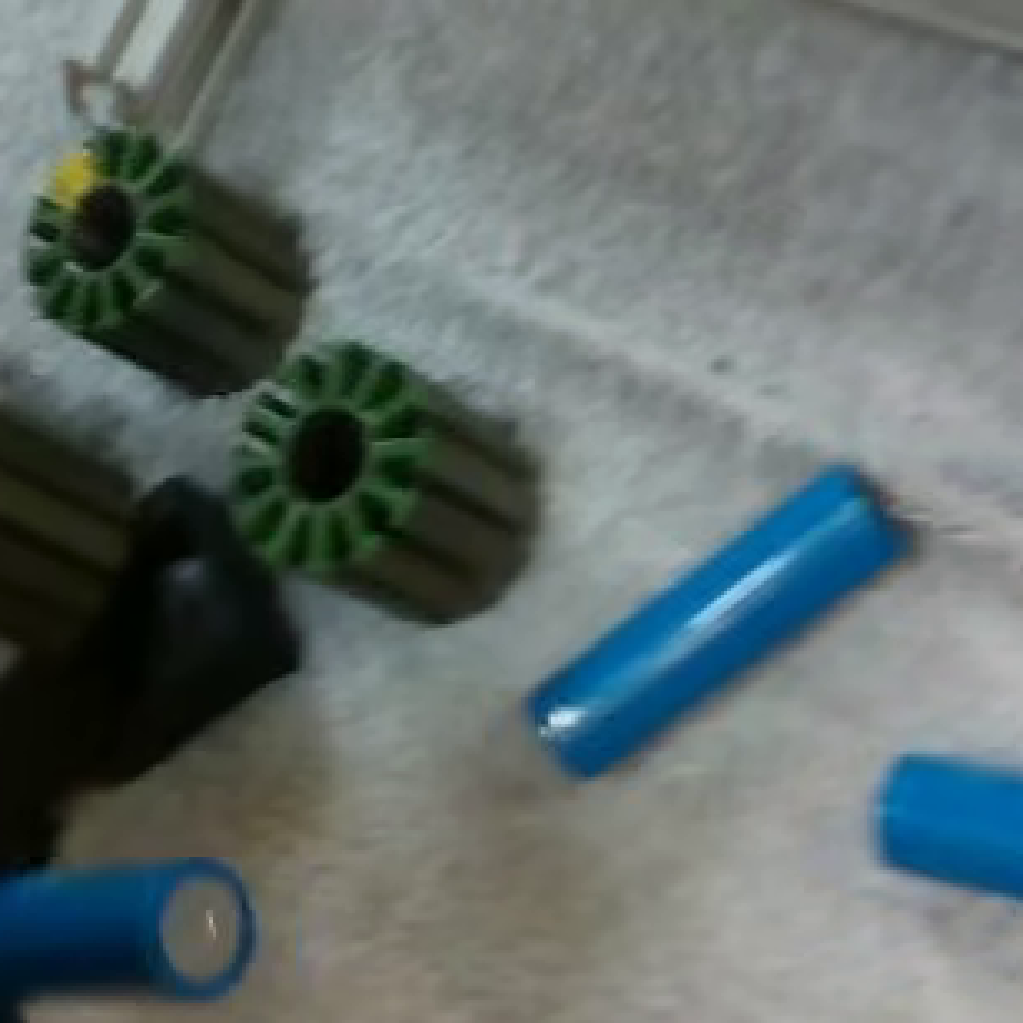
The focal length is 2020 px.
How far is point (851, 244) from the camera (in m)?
0.336
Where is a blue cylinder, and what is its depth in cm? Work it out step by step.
Position in the image: (825, 539)
Opposite edges: (550, 745), (879, 503)
Size in the image = √((879 - 550)² + (745 - 503)²) = 408 px
Real size ≈ 6.4 cm
Depth = focal length · real size / size in the image = 2020 · 6.4 / 408 = 31.7 cm
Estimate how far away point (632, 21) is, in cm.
37.0
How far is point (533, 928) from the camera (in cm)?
34.0
